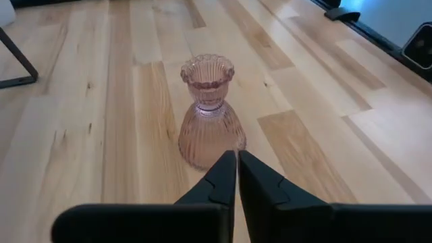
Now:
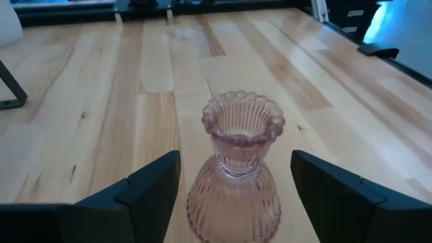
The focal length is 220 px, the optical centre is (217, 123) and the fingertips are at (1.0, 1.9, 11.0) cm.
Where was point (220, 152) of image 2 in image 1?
[195, 95]
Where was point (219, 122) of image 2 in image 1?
[193, 76]
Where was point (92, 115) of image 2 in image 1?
[96, 85]
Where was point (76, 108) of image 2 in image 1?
[82, 80]
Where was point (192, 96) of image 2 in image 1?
[178, 64]
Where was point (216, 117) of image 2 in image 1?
[190, 73]
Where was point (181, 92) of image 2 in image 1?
[168, 61]
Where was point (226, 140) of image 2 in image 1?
[196, 85]
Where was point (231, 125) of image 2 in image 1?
[201, 78]
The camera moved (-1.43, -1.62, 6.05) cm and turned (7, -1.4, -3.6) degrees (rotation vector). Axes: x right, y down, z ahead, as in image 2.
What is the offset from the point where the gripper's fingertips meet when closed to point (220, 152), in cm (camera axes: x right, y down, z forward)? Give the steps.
Same point in image 1: (195, 95)
Lens distortion: small
With the camera's turn undone = (195, 95) rotated by (-7, 1.4, 3.6) degrees = (202, 121)
Parallax in y = 121 − 152 = -31 px
Pixels from centre = 121 − 123 = -2 px
Depth = (focal length × move down − pixels from centre × move ahead) / parallax = (220 × (-1.62) − (-2) × 6.05) / (-31) = (-356.4 − (-12.1)) / (-31) = -344.3 / (-31) = 11.1 cm
Right of the camera = (x − centre x) × depth / focal length = (220 − 217) × 11.1 / 220 = 0.2 cm
Down from the camera = (y − centre y) × depth / focal length = (152 − 123) × 11.1 / 220 = 1.5 cm
Offset = (right, down, depth) − fingertips = (0.2, 1.5, 11.1) − (1.0, 1.9, 11.0) = (-0.8, -0.4, 0.1) cm
Would the fingertips close on that exact spot? yes
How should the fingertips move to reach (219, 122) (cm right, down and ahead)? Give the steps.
Same point in image 1: (193, 76)
Lens distortion: small
With the camera's turn undone = (193, 76) rotated by (-7, 1.4, 3.6) degrees = (201, 102)
Parallax in y = 102 − 122 = -20 px
Pixels from centre = 102 − 123 = -21 px
Depth = (focal length × move down − pixels from centre × move ahead) / parallax = (220 × (-1.62) − (-21) × 6.05) / (-20) = (-356.4 − (-127.05)) / (-20) = -229.35 / (-20) = 11.5 cm
Right of the camera = (x − centre x) × depth / focal length = (219 − 217) × 11.5 / 220 = 0.1 cm
Down from the camera = (y − centre y) × depth / focal length = (122 − 123) × 11.5 / 220 = -0.1 cm
Offset = (right, down, depth) − fingertips = (0.1, -0.1, 11.5) − (1.0, 1.9, 11.0) = (-0.9, -2.0, 0.5) cm
Would the fingertips close on that exact spot? maybe
